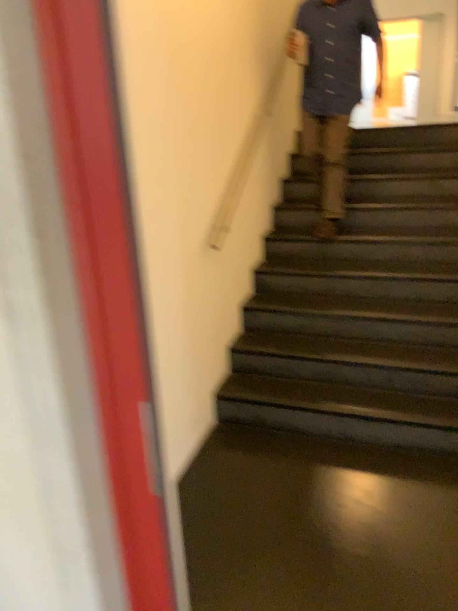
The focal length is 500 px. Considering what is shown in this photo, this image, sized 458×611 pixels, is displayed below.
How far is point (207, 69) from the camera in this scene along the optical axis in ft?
7.90

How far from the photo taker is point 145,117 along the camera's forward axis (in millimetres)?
1859

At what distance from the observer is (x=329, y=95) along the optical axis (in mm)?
3201

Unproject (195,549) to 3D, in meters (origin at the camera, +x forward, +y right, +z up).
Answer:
(2.00, -0.13, -0.99)

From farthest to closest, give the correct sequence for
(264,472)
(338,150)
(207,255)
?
1. (338,150)
2. (207,255)
3. (264,472)

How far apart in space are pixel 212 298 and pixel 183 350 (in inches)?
17.4

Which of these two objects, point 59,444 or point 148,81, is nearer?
point 59,444

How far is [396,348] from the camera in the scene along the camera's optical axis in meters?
2.84

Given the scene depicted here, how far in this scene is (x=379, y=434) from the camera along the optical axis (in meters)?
2.55

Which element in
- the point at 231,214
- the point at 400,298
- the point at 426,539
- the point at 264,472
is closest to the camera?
the point at 426,539

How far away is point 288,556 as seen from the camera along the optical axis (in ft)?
6.36

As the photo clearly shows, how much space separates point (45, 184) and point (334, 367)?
2.35m

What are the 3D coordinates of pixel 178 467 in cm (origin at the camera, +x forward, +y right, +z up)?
(222, -22, -74)

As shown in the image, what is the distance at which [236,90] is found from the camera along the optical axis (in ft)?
9.18

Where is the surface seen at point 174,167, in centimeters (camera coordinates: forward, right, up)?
(213, -23, 56)

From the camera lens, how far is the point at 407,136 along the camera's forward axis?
3.96 meters

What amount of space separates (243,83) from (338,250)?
1251 mm

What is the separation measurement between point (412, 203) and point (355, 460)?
6.26ft

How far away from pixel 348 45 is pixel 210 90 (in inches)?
46.3

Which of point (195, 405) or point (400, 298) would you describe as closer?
point (195, 405)

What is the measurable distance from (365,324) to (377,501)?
1088 mm

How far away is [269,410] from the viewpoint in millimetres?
2723
